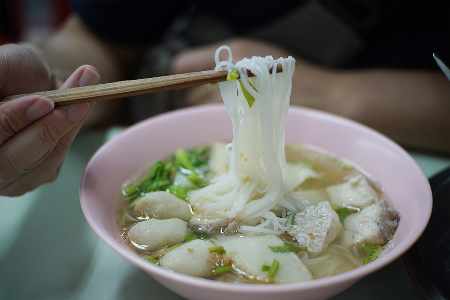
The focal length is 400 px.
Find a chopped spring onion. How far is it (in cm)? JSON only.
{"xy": [287, 248], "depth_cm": 21.4}
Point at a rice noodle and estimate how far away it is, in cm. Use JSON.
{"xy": [253, 148], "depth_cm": 24.6}
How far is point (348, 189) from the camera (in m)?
0.256
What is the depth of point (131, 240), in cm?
22.1
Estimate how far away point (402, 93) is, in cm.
36.2
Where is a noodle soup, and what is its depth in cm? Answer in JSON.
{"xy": [218, 227], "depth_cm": 23.1}
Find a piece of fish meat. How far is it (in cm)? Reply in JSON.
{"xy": [262, 256], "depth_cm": 20.5}
